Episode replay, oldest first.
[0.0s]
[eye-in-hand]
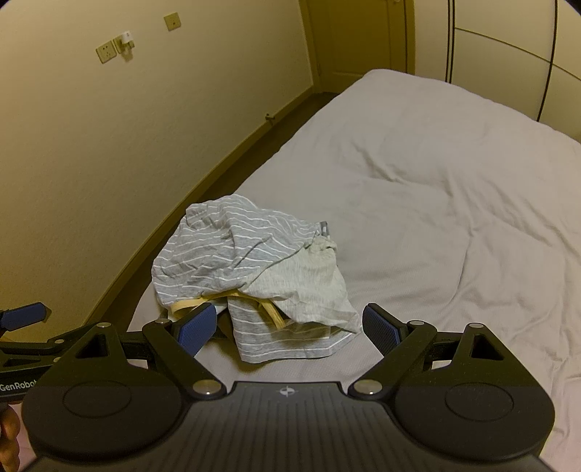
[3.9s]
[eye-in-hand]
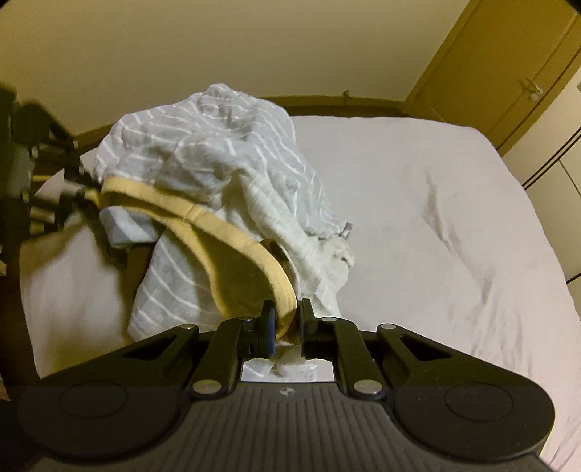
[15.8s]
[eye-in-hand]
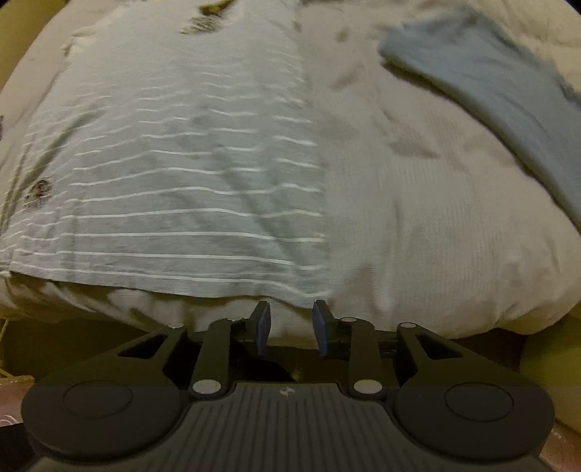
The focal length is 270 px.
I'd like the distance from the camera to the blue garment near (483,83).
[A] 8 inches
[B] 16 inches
[A]
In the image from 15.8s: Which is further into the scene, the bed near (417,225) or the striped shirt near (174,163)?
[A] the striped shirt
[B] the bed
[A]
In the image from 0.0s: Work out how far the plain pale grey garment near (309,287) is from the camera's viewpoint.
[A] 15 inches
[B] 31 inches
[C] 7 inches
[A]
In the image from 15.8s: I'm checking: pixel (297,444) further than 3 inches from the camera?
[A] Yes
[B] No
[B]
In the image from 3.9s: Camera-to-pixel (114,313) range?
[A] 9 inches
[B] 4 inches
[A]
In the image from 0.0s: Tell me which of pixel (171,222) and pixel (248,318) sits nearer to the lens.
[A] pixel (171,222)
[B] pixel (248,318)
[B]
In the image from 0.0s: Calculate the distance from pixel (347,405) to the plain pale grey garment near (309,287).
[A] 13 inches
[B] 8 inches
[A]
